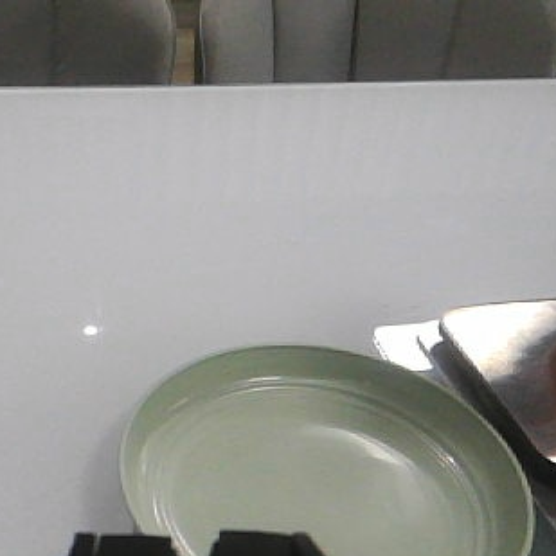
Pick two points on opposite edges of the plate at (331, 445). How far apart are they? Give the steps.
True size ≈ 19.5 cm
Edge pixels: (127, 430), (532, 533)
Apparent size = √((532 - 127)² + (533 - 430)²) = 418 px
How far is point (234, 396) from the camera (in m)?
0.486
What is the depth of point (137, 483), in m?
0.422
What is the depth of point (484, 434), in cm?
45.2
